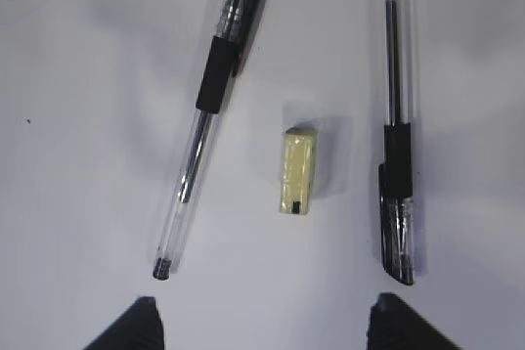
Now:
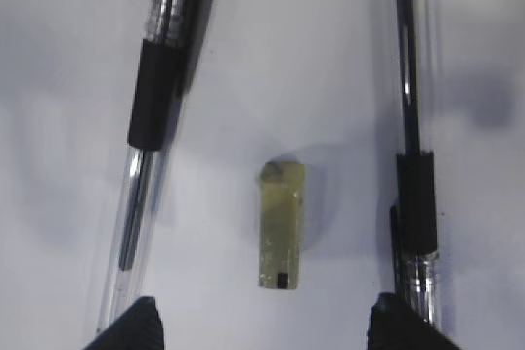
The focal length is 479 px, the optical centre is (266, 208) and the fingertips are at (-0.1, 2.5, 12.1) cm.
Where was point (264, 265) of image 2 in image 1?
[284, 196]
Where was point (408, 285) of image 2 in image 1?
[390, 224]
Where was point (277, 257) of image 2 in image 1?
[293, 190]
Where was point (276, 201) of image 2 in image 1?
[294, 148]
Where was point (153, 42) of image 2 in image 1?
[220, 38]
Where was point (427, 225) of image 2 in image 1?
[405, 177]
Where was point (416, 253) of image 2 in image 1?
[397, 198]
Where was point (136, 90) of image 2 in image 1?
[205, 70]
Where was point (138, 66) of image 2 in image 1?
[208, 54]
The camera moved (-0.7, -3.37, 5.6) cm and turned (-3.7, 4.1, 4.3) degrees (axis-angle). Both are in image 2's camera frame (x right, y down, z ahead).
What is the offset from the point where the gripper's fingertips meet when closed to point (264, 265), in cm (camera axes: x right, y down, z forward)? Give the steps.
Match in image 1: (284, 196)
Lens distortion: small
Corrected for the turn = (284, 196) rotated by (3.7, -4.1, -4.3) degrees = (248, 165)
Parallax in y = 165 - 265 = -100 px
Pixels from centre = 165 - 208 = -43 px
Depth = (focal length * move down - pixels from centre * move ahead) / parallax = (479 * (-3.37) - (-43) * 5.6) / (-100) = (-1614.23 - (-240.8)) / (-100) = -1373.43 / (-100) = 13.7 cm
Right of the camera = (x - centre x) * depth / focal length = (264 - 266) * 13.7 / 479 = -0.1 cm
Down from the camera = (y - centre y) * depth / focal length = (265 - 208) * 13.7 / 479 = 1.6 cm
From the fingertips = (right, down, depth) - fingertips = (-0.1, 1.6, 13.7) - (-0.1, 2.5, 12.1) = (0.0, -0.9, 1.6) cm
Would closing now pinch that exact spot? no
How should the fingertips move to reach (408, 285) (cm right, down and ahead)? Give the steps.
Match in image 1: (390, 224)
Lens distortion: small
Corrected for the turn = (390, 224) rotated by (3.7, -4.1, -4.3) degrees = (354, 185)
Parallax in y = 185 - 285 = -100 px
Pixels from centre = 185 - 208 = -23 px
Depth = (focal length * move down - pixels from centre * move ahead) / parallax = (479 * (-3.37) - (-23) * 5.6) / (-100) = (-1614.23 - (-128.8)) / (-100) = -1485.43 / (-100) = 14.9 cm
Right of the camera = (x - centre x) * depth / focal length = (408 - 266) * 14.9 / 479 = 4.4 cm
Down from the camera = (y - centre y) * depth / focal length = (285 - 208) * 14.9 / 479 = 2.4 cm
From the fingertips = (right, down, depth) - fingertips = (4.4, 2.4, 14.9) - (-0.1, 2.5, 12.1) = (4.5, -0.1, 2.8) cm
Would closing now pinch that exact spot? no
